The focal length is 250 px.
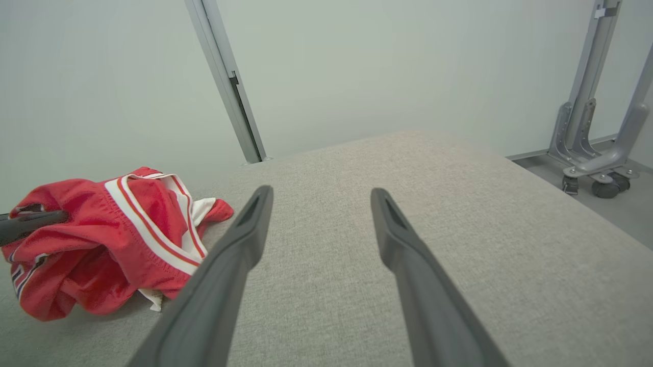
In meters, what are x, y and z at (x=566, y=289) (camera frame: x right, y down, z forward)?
(0.185, 0.084, 0.182)

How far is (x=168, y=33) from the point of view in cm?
58.5

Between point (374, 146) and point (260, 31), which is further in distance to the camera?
point (260, 31)

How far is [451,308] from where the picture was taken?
60 mm

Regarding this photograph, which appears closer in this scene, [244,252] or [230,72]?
[244,252]

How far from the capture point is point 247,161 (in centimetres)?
77.1

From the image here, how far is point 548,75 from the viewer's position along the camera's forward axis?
0.725 metres

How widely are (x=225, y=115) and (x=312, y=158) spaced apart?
39.4cm

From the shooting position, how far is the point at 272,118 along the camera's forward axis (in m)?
0.717

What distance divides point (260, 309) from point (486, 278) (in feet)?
0.612

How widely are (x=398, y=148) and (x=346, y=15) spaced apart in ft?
1.335

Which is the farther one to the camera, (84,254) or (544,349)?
(84,254)

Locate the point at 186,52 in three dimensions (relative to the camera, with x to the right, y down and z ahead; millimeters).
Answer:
(-344, -317, 611)

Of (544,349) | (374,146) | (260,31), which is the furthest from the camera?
(260,31)

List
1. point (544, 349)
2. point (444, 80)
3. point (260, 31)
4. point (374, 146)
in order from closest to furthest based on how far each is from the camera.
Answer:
1. point (544, 349)
2. point (374, 146)
3. point (260, 31)
4. point (444, 80)

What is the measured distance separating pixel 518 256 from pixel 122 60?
85.3 centimetres

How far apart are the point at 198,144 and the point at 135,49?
269 mm

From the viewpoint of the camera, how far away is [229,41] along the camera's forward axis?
61.1cm

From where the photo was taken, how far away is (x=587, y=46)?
0.674 meters

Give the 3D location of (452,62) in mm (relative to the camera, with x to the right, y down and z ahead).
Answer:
(353, -326, 686)

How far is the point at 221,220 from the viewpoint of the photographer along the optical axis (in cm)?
30.9

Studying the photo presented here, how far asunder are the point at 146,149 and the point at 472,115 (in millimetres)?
986

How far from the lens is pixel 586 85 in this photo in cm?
70.8
